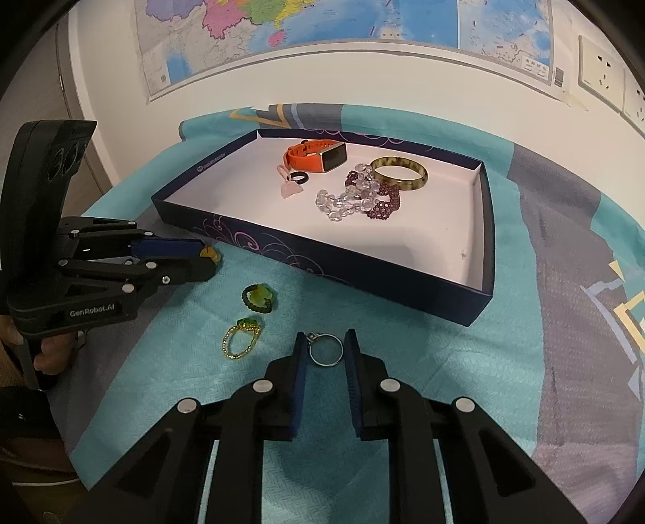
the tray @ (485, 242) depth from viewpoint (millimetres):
138
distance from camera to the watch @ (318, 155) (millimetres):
227
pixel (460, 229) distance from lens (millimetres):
176
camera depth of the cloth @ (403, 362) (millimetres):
117
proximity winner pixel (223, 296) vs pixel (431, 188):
pixel (223, 296)
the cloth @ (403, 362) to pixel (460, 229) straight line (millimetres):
123
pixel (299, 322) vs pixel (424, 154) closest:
pixel (299, 322)
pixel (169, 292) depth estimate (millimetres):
161
